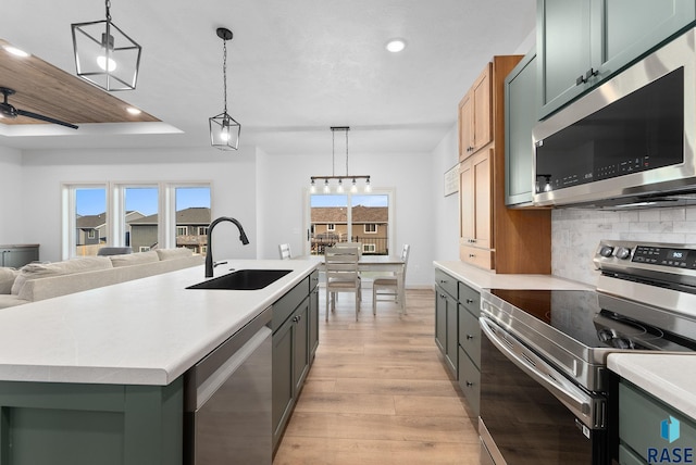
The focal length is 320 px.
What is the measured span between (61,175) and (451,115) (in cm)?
697

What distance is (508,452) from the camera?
1261 millimetres

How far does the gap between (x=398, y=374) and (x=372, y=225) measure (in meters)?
4.05

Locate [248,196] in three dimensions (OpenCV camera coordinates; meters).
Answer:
(-1.79, -0.65, 5.66)

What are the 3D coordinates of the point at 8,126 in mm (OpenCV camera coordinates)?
(-5525, -1724, 5133)

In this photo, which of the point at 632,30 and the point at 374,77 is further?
the point at 374,77

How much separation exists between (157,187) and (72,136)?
1385 millimetres

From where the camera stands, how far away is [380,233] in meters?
6.45

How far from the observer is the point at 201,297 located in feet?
4.54

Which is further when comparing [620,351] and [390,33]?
[390,33]

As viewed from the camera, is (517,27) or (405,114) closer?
(517,27)

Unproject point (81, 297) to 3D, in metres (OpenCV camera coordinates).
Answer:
(-1.17, 0.28, 1.38)

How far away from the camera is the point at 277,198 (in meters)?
6.30

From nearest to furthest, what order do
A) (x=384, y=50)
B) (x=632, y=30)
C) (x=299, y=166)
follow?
1. (x=632, y=30)
2. (x=384, y=50)
3. (x=299, y=166)

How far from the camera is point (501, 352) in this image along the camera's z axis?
4.32 feet

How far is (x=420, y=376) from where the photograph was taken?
8.31 ft

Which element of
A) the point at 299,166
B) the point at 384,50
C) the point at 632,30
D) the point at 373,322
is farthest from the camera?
the point at 299,166

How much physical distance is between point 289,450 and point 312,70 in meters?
2.98

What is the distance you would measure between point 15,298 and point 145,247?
3990 millimetres

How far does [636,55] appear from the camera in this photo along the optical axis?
1.05 metres

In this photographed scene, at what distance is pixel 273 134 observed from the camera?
4914 mm

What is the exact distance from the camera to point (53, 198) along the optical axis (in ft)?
19.5

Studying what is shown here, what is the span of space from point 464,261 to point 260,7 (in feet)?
8.19
